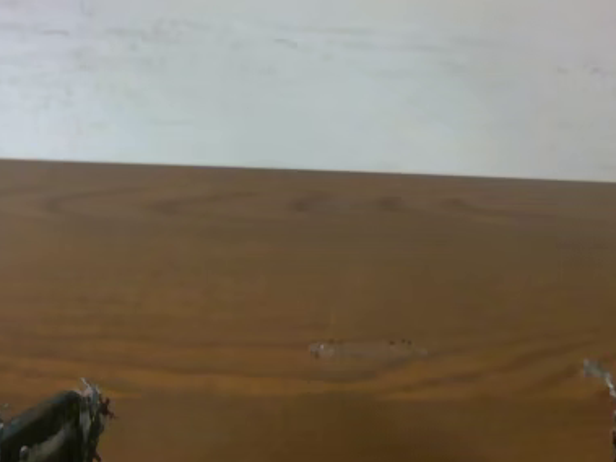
I'd like the distance from the camera to the spot at <213, 337>. 14 inches.
I'd like the distance from the camera to the spot at <504, 56>. 22 inches.
I'd like the distance from the camera to the spot at <285, 62>. 22 inches.
I'd like the distance from the camera to the spot at <203, 451>. 11 inches.
I'd like the distance from the camera to the spot at <112, 301>. 16 inches.
I'd like the distance from the camera to the spot at <572, 365>. 14 inches.
How far is the spot at <285, 62> located from the spot at <112, 301>? 12 inches.
How far back from the lens is the spot at <210, 441>? 11 inches.
